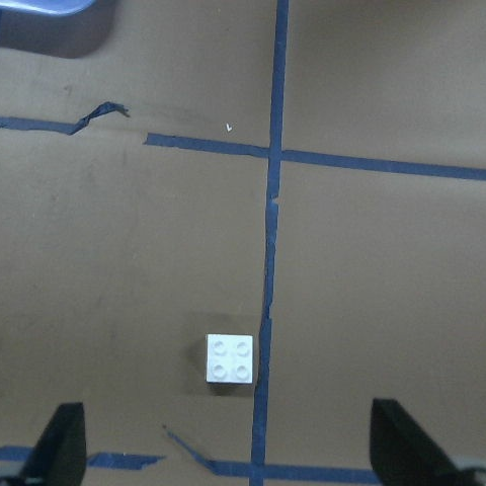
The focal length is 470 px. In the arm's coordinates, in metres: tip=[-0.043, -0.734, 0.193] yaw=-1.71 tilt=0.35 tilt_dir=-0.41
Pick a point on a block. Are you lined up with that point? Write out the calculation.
Block: at (230, 351)
Going straight down, the gripper lands at: (184, 381)
Gap right in the image: about 0.030 m
Gap up in the image: about 0.020 m
Image right, in the arm's axes = (cos(yaw), sin(yaw)) = (cos(-1.71), sin(-1.71)) = (-0.139, -0.990)
Image up, in the arm's axes = (-sin(yaw), cos(yaw)) = (0.990, -0.139)
Move = gap right * image right + gap up * image up = 0.030 * (-0.139, -0.990) + 0.020 * (0.990, -0.139) = (0.016, -0.032) m
New position = tip + move = (-0.043, -0.734) + (0.016, -0.032) = (-0.027, -0.766) m
Length of the move = sqrt(0.016^2 + (-0.032)^2) = 0.036 m
Lined up (within 0.02 m)? 0.036 >= 0.02, so no
